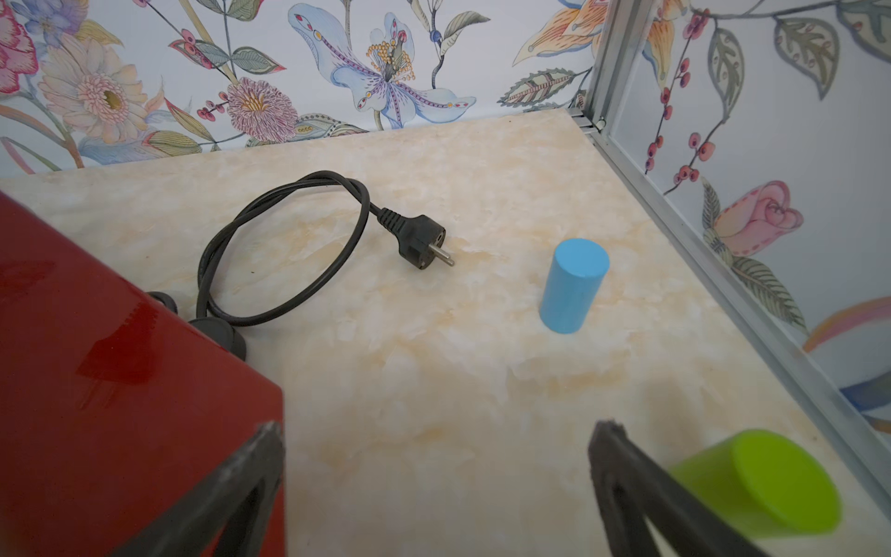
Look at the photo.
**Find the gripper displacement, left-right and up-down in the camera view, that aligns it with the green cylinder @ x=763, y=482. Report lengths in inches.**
In the plane at right angles to the fingers, the tool must move to align with the green cylinder @ x=763, y=482 by 4 inches to the right and 1 inch down.

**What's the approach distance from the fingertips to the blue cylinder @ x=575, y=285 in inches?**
Along where the gripper points, the separation between its tips and the blue cylinder @ x=575, y=285 is 4 inches.

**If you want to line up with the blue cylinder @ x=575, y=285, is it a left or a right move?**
Relative to the end effector, the blue cylinder @ x=575, y=285 falls on the right.

